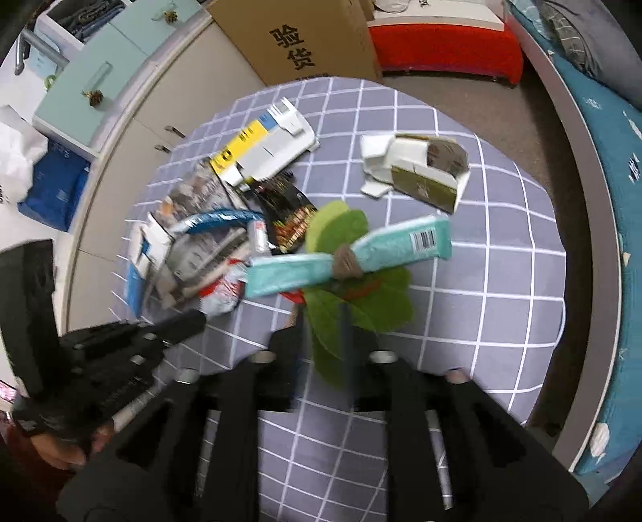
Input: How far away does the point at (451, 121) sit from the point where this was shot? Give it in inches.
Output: around 7.2 inches
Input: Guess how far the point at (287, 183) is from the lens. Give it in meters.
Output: around 0.203 meters
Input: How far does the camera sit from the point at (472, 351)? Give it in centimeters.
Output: around 13.3 centimeters
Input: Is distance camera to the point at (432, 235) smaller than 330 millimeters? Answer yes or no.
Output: yes
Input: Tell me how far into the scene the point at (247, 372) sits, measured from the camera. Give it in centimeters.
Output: around 6.9 centimeters
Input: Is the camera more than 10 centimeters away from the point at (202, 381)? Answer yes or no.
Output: no
